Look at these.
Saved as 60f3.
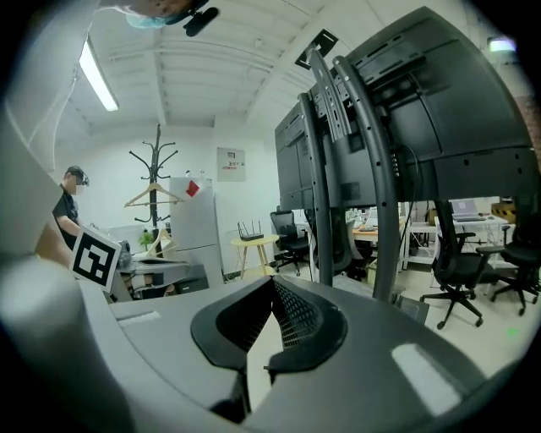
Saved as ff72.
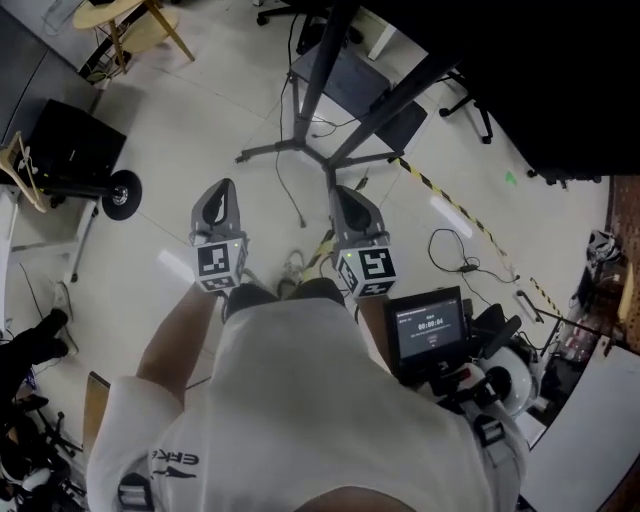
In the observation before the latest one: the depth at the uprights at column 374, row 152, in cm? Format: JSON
{"answer_cm": 23}
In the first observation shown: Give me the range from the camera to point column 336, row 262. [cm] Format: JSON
{"answer_cm": 105}
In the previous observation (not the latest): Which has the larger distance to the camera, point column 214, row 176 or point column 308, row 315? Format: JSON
{"answer": "point column 214, row 176"}
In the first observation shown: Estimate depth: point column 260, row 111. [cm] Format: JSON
{"answer_cm": 199}
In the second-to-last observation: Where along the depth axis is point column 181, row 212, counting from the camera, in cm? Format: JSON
{"answer_cm": 128}
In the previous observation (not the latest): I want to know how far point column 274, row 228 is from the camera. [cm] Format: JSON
{"answer_cm": 234}
